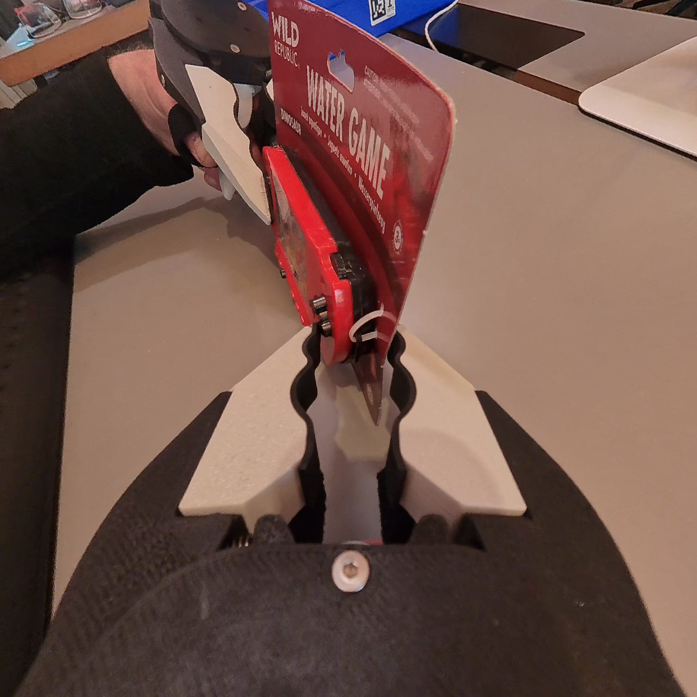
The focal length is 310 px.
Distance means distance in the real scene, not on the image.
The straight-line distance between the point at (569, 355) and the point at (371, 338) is 12.1 cm.
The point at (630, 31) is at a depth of 33.5 cm.
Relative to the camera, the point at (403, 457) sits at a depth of 7.2 cm.
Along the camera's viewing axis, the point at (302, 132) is 17.2 cm out.
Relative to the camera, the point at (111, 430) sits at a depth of 21.8 cm.
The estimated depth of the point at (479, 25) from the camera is 42.8 cm.
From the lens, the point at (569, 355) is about 17.3 cm away.
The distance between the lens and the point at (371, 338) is 13.5 cm.
